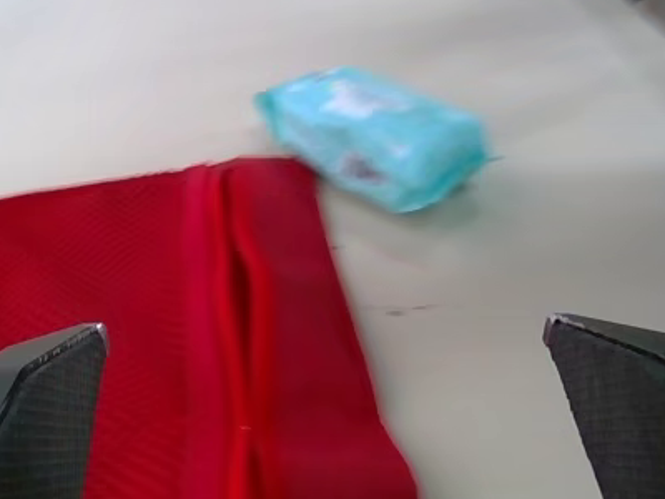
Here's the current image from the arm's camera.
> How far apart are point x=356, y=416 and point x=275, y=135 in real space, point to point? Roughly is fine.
Around 14 centimetres
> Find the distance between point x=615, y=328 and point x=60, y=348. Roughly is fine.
Around 8 centimetres
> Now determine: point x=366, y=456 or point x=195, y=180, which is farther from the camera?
Point x=195, y=180
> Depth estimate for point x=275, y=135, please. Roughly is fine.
Around 28 centimetres
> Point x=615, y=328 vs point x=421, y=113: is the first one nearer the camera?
Yes
